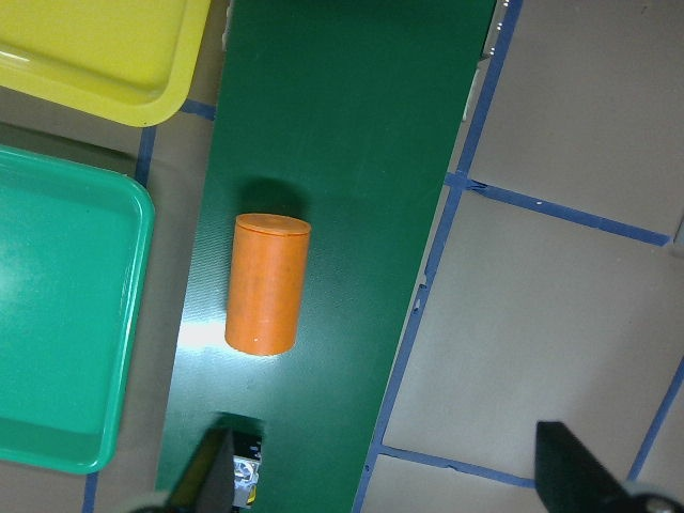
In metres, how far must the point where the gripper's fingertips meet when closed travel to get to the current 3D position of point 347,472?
0.23

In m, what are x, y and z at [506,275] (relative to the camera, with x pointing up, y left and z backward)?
(-0.018, -0.130, -0.405)

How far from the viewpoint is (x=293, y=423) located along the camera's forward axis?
0.35 meters

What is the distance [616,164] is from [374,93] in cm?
21.5

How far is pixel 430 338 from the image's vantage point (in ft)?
1.36

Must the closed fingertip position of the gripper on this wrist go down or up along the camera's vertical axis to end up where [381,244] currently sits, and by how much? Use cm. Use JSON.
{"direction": "up", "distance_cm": 6.6}

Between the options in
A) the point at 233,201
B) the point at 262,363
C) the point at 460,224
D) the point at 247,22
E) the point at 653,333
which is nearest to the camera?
the point at 247,22

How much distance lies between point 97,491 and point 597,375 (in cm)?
45.4

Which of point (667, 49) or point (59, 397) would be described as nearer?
point (667, 49)

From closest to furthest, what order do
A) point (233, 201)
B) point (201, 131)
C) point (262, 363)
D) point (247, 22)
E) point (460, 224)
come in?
point (247, 22), point (233, 201), point (262, 363), point (201, 131), point (460, 224)

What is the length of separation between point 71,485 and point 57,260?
0.21 m

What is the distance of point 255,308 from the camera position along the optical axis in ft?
0.99

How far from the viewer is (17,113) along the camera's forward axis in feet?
1.18

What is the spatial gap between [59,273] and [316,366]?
0.715 feet

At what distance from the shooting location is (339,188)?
1.036 ft

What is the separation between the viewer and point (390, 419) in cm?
43.2

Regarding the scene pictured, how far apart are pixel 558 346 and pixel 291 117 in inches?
11.65

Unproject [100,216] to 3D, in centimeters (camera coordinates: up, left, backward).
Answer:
(2.8, 18.9, -37.8)

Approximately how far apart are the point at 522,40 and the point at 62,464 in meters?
0.49

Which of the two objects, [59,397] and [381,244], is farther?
[59,397]

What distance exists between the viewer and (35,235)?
1.242 feet

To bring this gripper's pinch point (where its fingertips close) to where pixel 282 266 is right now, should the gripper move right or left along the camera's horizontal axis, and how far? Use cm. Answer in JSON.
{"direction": "left", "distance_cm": 5.0}

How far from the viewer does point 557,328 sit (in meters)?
0.42

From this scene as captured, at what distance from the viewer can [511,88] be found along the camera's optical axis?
1.214ft

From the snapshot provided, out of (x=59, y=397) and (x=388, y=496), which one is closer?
(x=59, y=397)

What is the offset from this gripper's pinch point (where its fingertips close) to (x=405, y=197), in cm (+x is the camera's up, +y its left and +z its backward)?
(9.6, -2.6, -15.8)

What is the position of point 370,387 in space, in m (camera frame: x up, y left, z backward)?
(-0.094, -0.016, -0.348)
